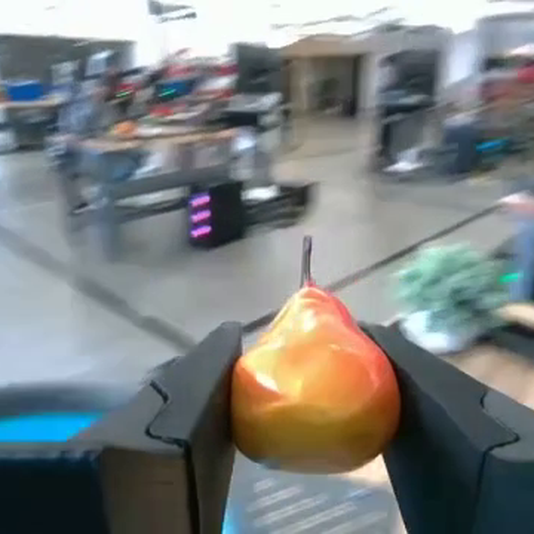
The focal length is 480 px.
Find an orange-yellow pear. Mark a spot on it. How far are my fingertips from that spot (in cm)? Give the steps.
Where the fingertips would meet: pixel (304, 354), depth ~ 11.0 cm
Orange-yellow pear: pixel (312, 389), depth ~ 8.1 cm
Forward = object depth - fingertip depth = 8.1 - 11.0 = -2.9 cm
Right of the fingertips ~ -0.1 cm
Down from the fingertips ~ 0.1 cm
Total distance = sqrt(forward**2 + right**2 + down**2) = sqrt((-2.9)**2 + (-0.1)**2 + 0.1**2) = 2.9 cm
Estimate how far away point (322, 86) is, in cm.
575.5
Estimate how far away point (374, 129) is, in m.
5.720
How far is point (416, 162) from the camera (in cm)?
556.2
